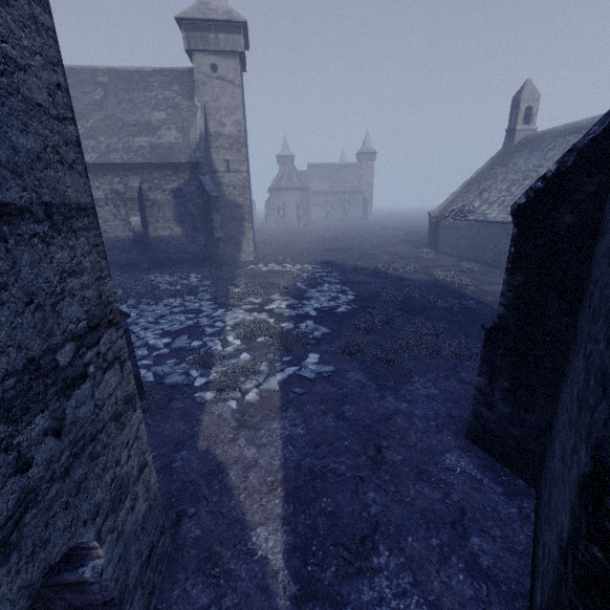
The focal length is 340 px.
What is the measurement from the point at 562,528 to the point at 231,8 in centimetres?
2952

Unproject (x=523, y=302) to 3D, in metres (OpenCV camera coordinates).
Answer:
(3.12, -0.03, 4.73)

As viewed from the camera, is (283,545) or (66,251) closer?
(66,251)

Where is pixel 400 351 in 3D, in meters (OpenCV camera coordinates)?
(2.74, 1.34, 9.46)

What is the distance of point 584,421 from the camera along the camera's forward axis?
259 centimetres

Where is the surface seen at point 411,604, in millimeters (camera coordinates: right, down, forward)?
(1159, 3257, 3513)

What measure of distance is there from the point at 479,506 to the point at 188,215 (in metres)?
23.2

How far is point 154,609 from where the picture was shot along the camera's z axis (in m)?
3.57

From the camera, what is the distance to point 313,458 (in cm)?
568

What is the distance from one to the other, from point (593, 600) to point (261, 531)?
3641 mm

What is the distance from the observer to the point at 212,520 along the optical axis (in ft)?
15.1

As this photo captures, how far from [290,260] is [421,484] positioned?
22.5 meters

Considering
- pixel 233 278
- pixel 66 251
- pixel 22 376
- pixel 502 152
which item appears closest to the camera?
pixel 22 376

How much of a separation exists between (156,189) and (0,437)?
2391 cm

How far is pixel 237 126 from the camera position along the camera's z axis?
24216 millimetres

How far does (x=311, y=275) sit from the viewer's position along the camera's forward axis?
20.8 m

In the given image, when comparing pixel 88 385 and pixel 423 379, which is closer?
pixel 88 385

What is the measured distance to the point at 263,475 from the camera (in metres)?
5.35

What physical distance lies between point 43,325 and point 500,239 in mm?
24460

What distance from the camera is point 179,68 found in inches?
948

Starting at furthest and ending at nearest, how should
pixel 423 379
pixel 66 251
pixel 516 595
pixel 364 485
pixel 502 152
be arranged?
pixel 502 152, pixel 423 379, pixel 364 485, pixel 516 595, pixel 66 251

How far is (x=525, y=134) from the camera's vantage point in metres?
27.6

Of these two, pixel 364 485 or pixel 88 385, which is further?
pixel 364 485
